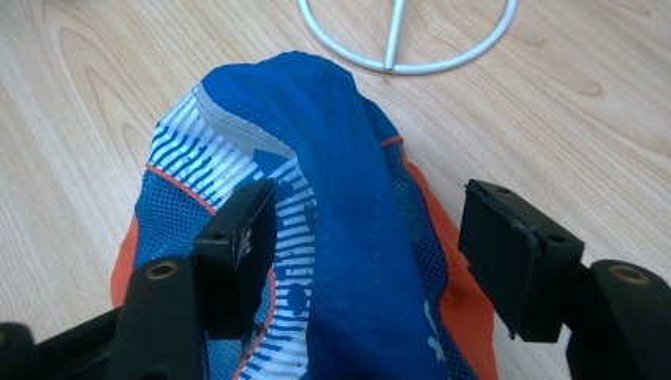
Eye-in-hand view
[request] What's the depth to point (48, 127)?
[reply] Roughly 205 millimeters from the viewpoint.
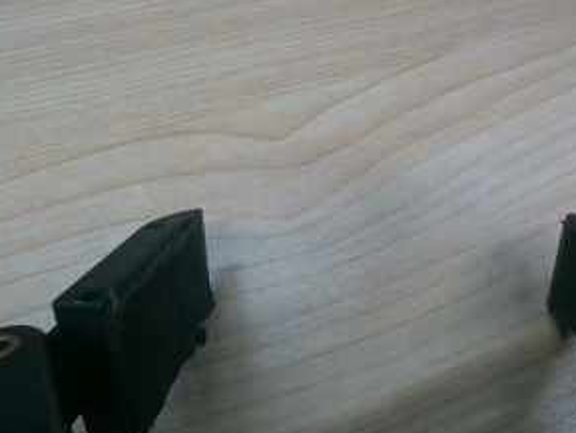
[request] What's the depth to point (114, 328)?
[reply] Roughly 68 millimeters from the viewpoint.
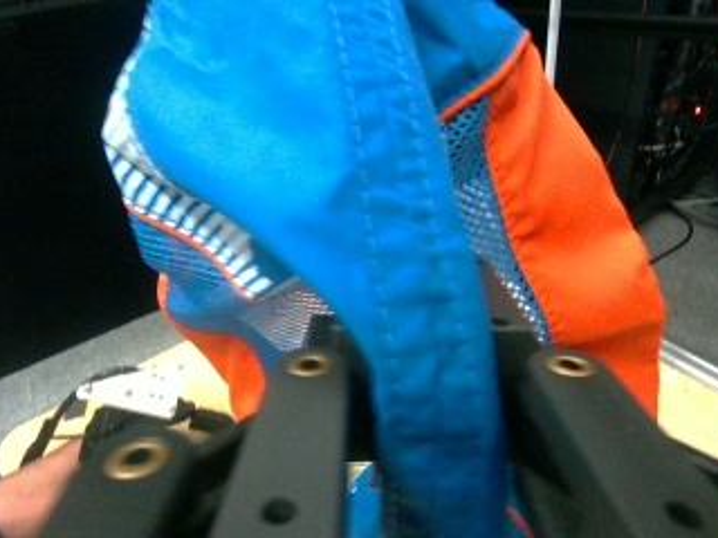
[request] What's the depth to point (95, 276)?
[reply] Roughly 1339 millimeters from the viewpoint.
